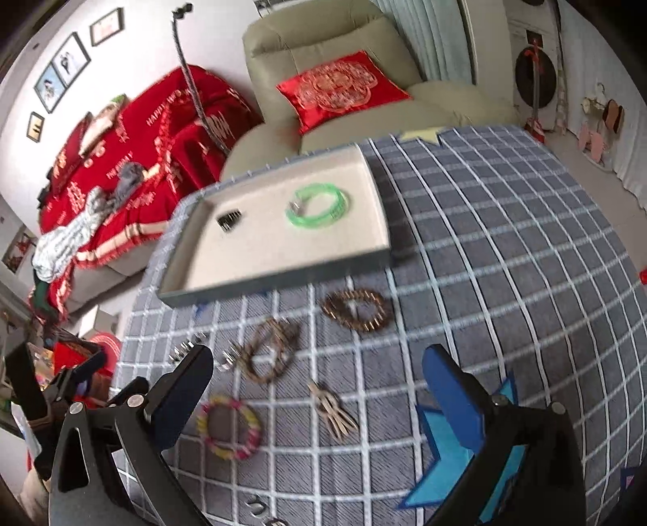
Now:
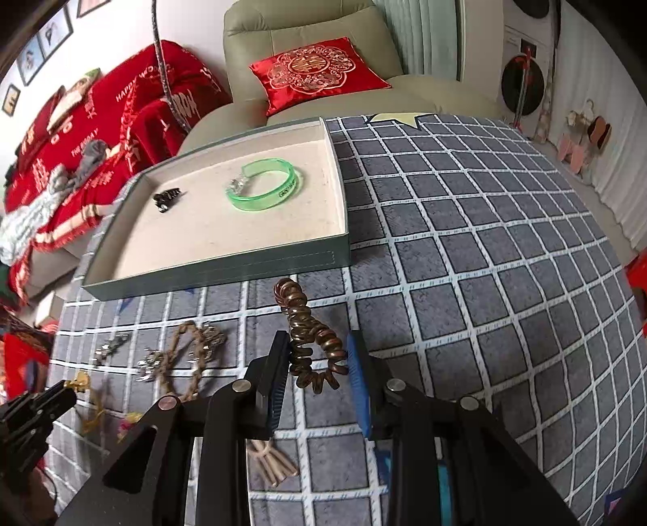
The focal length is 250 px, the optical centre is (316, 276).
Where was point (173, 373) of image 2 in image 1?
[252, 360]
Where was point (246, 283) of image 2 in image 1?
[311, 286]
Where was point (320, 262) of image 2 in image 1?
[369, 267]
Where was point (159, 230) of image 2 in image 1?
[226, 246]
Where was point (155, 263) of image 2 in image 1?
[228, 274]
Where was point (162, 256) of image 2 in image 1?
[234, 268]
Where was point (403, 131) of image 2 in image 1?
[427, 149]
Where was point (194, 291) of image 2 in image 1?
[266, 294]
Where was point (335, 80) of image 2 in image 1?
[360, 96]
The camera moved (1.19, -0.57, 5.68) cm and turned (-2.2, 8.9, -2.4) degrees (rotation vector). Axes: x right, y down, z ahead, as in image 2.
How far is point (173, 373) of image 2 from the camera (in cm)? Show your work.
In image 1: (252, 360)
Lens distortion: too large to triangulate
Estimated depth ≈ 15.6 cm
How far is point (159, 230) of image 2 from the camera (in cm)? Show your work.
In image 1: (226, 246)
Lens distortion: too large to triangulate
Estimated depth ≈ 24.6 cm
